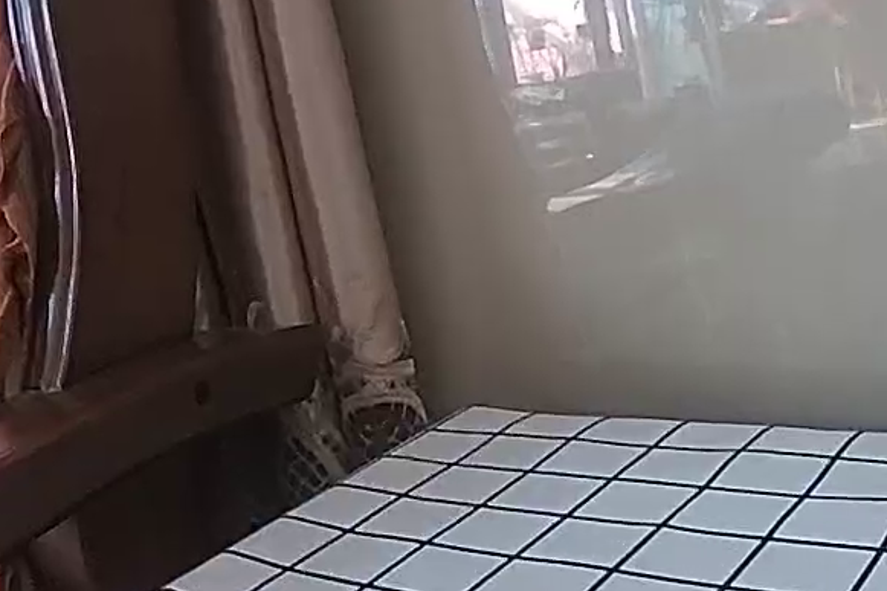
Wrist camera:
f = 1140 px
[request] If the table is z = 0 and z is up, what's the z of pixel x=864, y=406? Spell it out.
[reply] zero centimetres
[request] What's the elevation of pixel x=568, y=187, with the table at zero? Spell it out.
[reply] twelve centimetres
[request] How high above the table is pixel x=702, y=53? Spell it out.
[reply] eighteen centimetres
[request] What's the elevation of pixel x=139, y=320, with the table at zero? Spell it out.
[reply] nine centimetres
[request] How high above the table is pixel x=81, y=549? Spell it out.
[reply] zero centimetres
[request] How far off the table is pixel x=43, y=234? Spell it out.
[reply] fifteen centimetres
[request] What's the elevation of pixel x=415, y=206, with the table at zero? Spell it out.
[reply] twelve centimetres
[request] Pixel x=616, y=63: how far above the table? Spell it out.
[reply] eighteen centimetres
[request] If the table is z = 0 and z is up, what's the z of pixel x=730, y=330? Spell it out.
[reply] four centimetres
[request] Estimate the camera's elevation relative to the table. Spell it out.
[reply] nineteen centimetres
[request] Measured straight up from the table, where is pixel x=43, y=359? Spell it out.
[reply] nine centimetres
